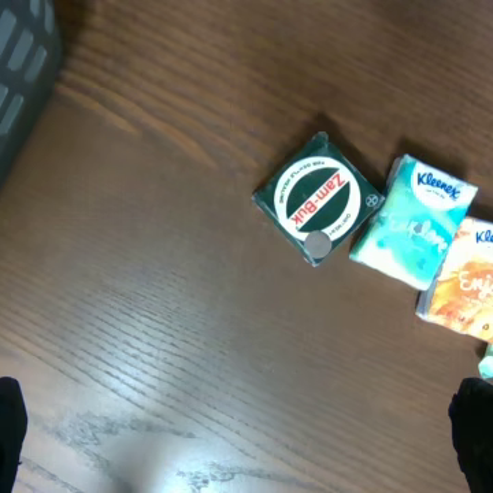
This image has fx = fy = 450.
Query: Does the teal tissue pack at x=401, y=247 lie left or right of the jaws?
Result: right
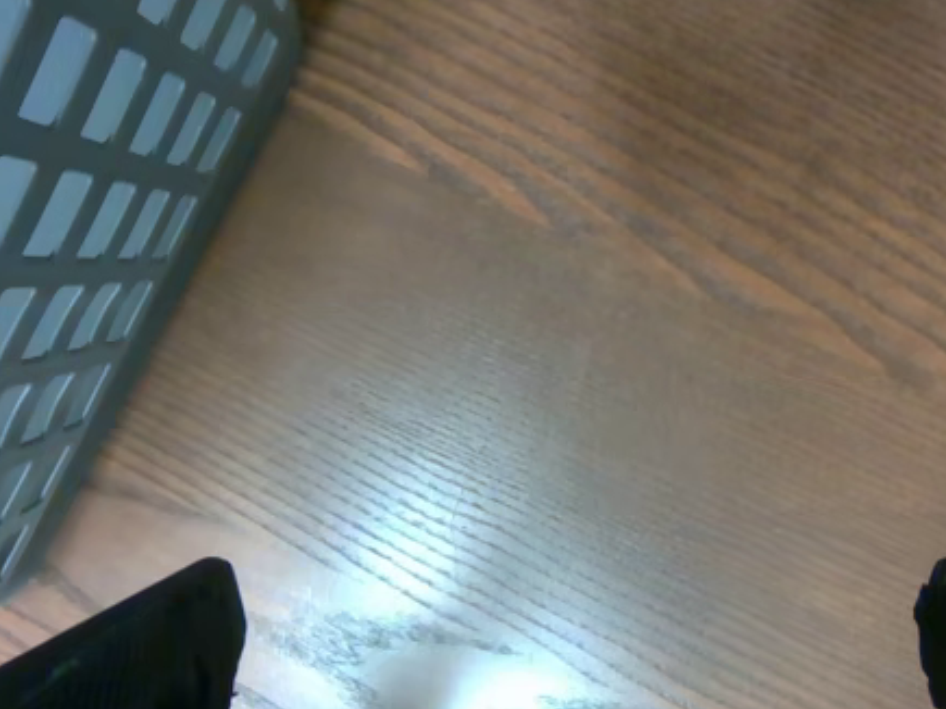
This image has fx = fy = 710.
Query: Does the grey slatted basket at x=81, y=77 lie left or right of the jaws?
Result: left
